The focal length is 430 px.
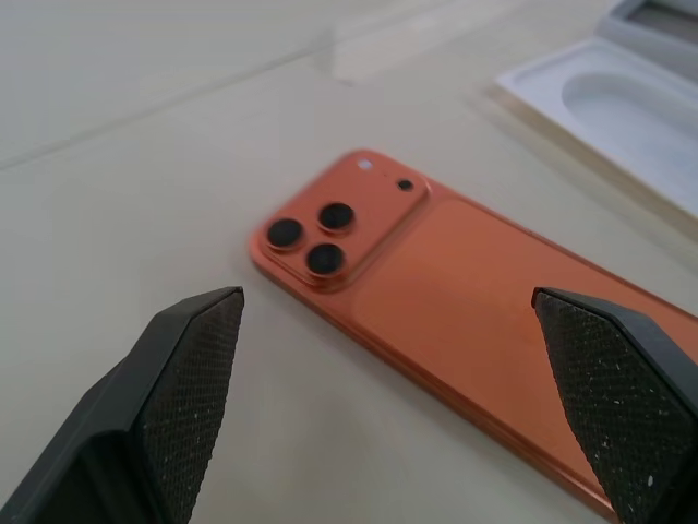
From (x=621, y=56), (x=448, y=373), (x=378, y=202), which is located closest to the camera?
(x=448, y=373)

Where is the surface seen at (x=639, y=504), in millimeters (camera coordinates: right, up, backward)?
(44, -37, -64)

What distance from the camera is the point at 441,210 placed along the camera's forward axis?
0.175 m

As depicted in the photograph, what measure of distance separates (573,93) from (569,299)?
20.0 centimetres

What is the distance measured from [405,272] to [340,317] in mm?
30

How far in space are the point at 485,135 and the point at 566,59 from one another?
0.088 metres

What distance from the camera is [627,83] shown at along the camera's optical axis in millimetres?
241

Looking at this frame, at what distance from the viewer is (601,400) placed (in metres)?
0.075

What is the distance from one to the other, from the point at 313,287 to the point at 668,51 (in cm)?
23.8

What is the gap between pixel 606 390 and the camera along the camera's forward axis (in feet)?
0.241

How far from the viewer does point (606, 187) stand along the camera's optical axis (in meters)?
0.197

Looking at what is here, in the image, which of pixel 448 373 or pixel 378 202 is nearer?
pixel 448 373

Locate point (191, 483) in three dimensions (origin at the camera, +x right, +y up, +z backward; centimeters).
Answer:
(-2.6, -3.6, -7.0)

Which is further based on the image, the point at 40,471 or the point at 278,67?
the point at 278,67

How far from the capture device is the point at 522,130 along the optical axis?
222mm

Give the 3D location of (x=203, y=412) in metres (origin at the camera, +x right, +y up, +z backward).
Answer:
(-0.026, -0.026, -0.076)

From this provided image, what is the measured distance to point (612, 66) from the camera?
0.811 ft

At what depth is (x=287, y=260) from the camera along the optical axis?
158mm

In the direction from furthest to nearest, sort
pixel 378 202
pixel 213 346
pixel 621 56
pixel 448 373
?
pixel 621 56, pixel 378 202, pixel 448 373, pixel 213 346

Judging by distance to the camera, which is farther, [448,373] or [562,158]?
[562,158]

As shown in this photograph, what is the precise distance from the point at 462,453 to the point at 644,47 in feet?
0.822

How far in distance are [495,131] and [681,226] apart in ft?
0.306

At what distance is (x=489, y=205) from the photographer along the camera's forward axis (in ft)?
0.629
